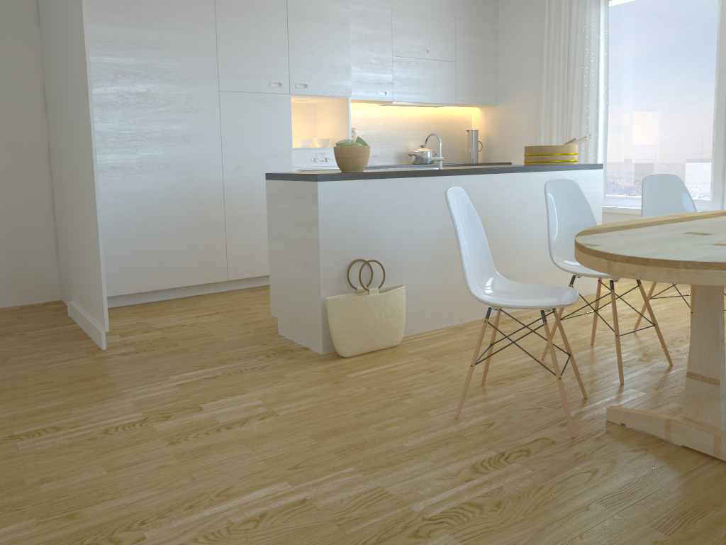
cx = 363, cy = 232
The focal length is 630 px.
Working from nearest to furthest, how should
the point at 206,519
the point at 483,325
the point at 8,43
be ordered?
the point at 206,519, the point at 483,325, the point at 8,43

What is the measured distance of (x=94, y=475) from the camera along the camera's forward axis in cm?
208

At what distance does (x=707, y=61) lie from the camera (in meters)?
4.96

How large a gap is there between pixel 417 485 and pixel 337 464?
0.30m

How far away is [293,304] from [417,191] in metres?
0.95

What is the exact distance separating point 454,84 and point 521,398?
14.0 ft

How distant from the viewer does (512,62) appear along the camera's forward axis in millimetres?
6477

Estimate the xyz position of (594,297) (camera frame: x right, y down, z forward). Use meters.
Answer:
(1.66, 0.46, 4.49)

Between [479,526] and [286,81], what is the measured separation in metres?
3.97

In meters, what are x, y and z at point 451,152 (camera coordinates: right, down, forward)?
(0.97, -0.89, 6.89)

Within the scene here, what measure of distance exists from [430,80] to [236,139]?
2.23 m

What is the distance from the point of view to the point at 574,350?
3287 mm

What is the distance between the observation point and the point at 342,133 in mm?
5537

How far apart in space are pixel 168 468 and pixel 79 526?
36 cm

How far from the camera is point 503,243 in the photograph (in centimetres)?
402

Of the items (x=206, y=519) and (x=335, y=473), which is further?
(x=335, y=473)

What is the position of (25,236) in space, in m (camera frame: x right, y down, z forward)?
(-2.48, 0.03, 4.61)

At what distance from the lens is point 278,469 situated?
2.09m

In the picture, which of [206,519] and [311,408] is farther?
[311,408]

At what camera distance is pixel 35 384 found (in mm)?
2946

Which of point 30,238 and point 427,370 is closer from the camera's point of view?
point 427,370

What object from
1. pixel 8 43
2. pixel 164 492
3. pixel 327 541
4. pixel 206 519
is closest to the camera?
pixel 327 541

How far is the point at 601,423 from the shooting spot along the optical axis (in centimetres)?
240
